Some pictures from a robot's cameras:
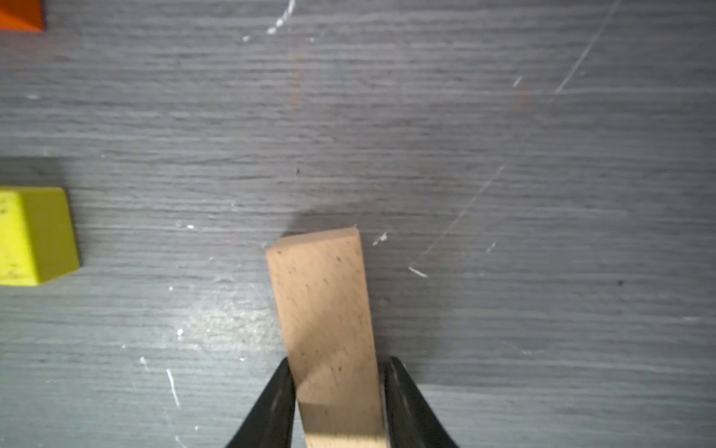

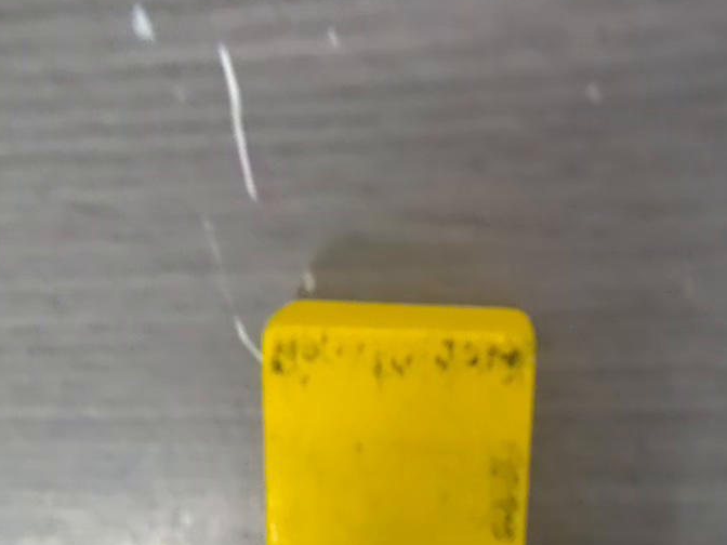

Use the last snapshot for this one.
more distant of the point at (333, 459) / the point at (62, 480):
the point at (62, 480)
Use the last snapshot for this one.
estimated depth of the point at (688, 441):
9 centimetres
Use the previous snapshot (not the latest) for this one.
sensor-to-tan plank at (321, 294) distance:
8 centimetres
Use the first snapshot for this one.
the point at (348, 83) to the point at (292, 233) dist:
5 centimetres
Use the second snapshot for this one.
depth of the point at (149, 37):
9 centimetres
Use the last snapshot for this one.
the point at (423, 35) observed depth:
9 centimetres
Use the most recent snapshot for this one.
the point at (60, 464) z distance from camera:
10 centimetres
